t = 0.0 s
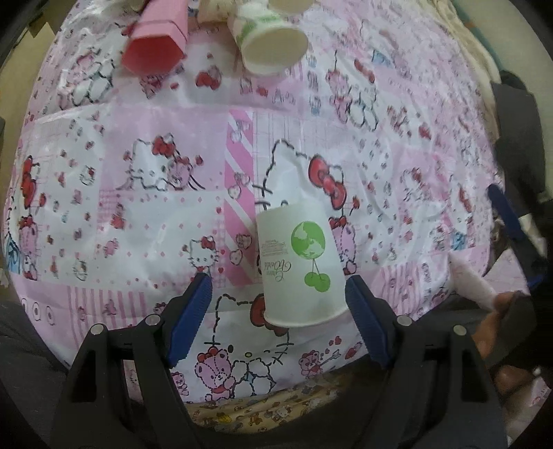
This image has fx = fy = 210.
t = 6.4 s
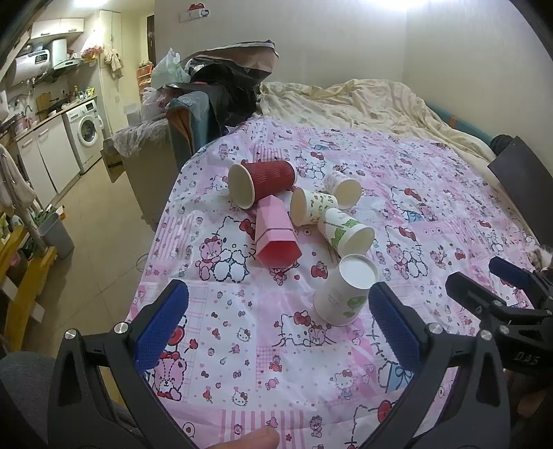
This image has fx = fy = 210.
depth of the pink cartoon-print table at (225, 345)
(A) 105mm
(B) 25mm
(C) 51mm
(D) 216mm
(D) 216mm
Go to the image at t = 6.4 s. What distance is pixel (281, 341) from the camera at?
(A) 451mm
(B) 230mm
(B) 230mm
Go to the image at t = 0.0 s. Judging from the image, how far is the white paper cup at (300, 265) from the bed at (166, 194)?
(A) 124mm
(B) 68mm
(A) 124mm
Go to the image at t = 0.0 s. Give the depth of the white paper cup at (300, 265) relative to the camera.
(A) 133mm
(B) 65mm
(A) 133mm
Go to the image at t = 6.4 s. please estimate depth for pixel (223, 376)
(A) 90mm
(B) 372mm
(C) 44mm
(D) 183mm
(D) 183mm
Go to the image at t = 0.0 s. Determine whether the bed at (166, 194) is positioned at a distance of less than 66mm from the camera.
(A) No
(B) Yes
(A) No
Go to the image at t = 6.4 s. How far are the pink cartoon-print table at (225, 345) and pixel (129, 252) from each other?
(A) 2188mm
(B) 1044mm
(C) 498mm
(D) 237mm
(B) 1044mm
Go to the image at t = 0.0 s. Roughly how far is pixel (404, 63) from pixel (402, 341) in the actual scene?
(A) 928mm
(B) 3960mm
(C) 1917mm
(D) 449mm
(D) 449mm
